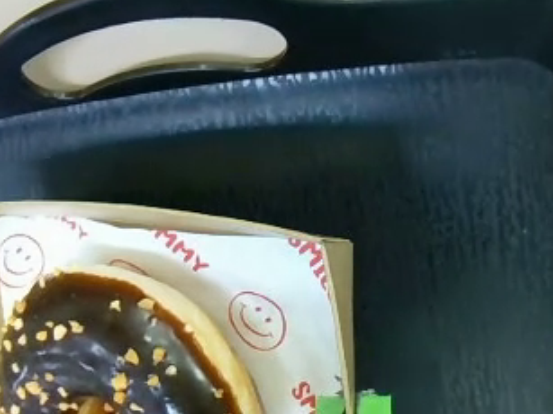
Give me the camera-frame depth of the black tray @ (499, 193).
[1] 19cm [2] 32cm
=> [1] 19cm
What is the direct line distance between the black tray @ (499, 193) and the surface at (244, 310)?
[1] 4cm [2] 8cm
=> [2] 8cm
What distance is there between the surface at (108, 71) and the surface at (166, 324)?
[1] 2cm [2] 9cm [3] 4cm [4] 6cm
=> [2] 9cm
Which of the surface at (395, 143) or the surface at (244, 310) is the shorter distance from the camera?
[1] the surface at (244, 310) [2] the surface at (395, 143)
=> [1] the surface at (244, 310)
